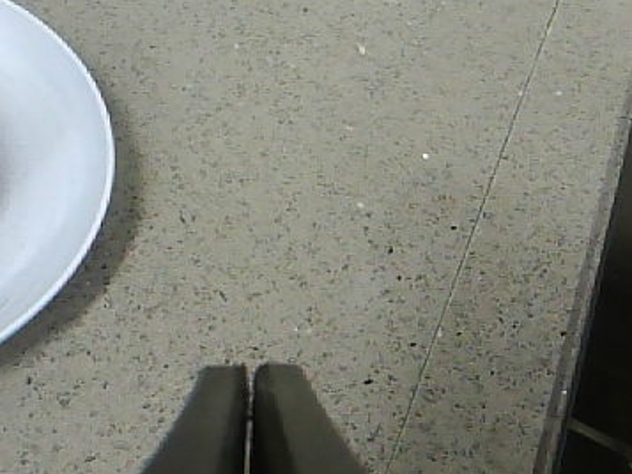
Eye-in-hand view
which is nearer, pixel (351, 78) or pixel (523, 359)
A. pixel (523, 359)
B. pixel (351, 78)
A.

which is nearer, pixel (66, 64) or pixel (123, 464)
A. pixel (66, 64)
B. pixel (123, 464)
B.

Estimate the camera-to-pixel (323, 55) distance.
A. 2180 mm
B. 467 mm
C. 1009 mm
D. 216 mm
B.

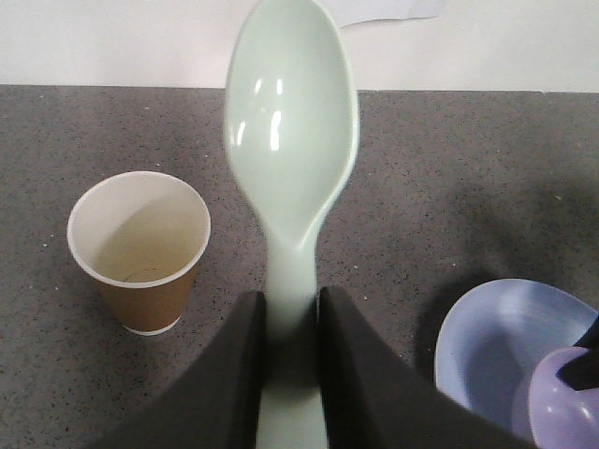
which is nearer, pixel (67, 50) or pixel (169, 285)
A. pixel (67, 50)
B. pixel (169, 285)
B.

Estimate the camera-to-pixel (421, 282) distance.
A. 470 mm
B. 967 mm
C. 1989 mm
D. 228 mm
A.

